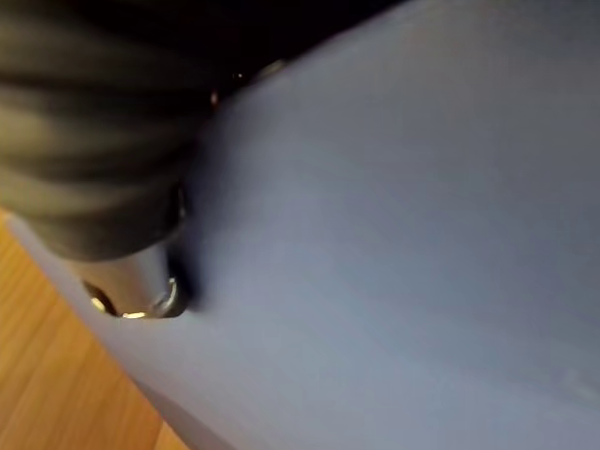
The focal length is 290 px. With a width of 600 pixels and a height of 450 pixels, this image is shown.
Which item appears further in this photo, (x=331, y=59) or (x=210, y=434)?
(x=210, y=434)

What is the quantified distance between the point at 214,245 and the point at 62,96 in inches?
1.67

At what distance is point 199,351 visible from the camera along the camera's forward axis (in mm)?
105

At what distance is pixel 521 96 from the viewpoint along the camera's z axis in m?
0.03

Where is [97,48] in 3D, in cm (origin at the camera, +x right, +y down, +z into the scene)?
(-2.8, -2.4, 4.0)

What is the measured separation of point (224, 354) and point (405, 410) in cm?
5.7

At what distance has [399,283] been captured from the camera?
0.160 feet

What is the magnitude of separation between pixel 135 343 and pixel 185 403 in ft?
0.13

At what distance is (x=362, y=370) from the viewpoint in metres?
0.06

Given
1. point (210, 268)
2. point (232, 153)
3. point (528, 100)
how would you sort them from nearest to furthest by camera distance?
point (528, 100) < point (232, 153) < point (210, 268)

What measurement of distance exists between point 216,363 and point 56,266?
86mm

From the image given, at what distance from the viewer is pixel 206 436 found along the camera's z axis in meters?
0.15

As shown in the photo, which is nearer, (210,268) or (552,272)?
(552,272)

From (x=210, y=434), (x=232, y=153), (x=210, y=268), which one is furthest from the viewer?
(x=210, y=434)

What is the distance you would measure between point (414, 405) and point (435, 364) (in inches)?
0.88

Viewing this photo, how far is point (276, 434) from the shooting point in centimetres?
11.5

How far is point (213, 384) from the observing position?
0.11 m

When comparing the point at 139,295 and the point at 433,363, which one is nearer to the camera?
the point at 433,363

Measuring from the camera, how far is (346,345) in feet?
0.20

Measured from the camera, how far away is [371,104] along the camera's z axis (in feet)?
0.14

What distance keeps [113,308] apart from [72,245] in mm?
45

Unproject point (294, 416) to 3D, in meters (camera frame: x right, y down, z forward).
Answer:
(-0.002, 0.067, 0.099)

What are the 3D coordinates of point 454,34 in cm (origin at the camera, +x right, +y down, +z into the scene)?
(1.6, -1.9, 3.1)
